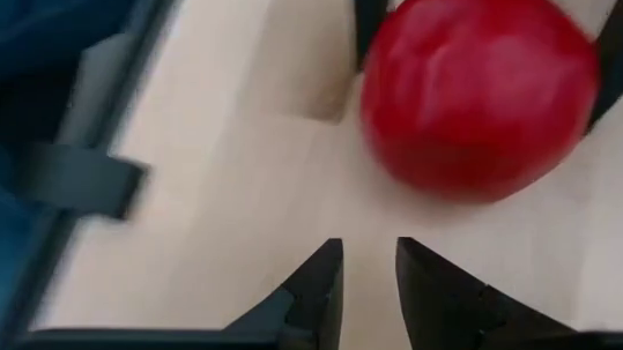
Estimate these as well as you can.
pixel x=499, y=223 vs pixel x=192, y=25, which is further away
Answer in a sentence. Of pixel x=499, y=223 and pixel x=192, y=25, the one with the larger depth is pixel x=192, y=25.
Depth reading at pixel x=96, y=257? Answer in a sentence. Looking through the camera, pixel x=96, y=257 is about 0.147 m away.
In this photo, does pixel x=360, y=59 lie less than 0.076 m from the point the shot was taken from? No.
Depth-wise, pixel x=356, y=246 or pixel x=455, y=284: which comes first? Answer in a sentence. Comparing how far pixel x=356, y=246 and pixel x=455, y=284 are from the camera, the nearer is pixel x=455, y=284.
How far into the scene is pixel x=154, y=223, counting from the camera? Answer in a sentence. The camera sees pixel x=154, y=223 at a depth of 0.148 m.
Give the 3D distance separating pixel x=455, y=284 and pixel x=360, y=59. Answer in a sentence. Going straight from pixel x=455, y=284 to pixel x=360, y=59 covers 0.079 m.
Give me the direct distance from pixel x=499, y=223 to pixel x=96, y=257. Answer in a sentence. Between pixel x=499, y=223 and pixel x=96, y=257, the distance is 0.152 m.
